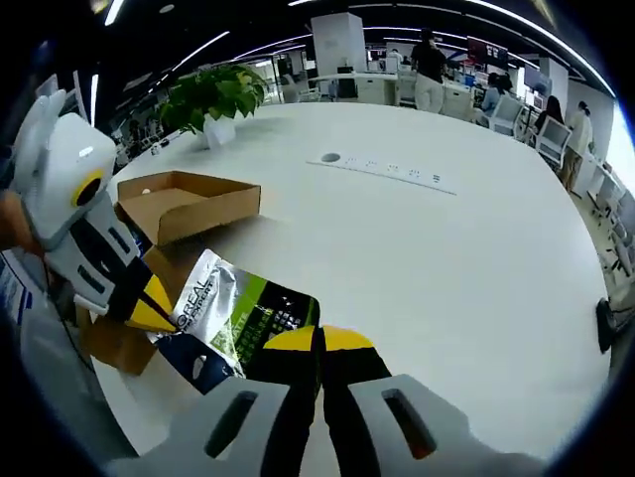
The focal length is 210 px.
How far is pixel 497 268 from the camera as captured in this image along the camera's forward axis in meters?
0.186

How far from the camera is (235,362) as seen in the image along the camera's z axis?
133 mm

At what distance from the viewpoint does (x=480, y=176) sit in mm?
320

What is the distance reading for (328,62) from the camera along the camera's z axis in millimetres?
3911

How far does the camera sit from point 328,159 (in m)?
0.403

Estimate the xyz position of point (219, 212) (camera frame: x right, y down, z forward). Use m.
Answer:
(-0.113, -0.026, 0.219)

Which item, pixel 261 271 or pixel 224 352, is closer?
pixel 224 352

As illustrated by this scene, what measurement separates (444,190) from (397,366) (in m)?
0.281

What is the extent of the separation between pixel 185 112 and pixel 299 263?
59.9 cm

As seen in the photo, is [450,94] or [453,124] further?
[450,94]

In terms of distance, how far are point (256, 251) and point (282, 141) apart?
0.381 metres

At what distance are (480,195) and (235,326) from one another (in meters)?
0.402

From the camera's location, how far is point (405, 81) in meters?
2.060

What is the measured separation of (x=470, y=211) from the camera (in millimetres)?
258

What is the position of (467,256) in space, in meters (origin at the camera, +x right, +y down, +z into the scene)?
(0.182, 0.026, 0.208)

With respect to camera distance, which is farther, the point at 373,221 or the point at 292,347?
the point at 373,221

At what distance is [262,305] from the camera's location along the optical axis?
6.37 inches

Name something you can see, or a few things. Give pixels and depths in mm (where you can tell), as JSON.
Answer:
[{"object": "bench", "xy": [418, 268], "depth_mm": 210}, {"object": "open shoe box", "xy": [179, 205]}]
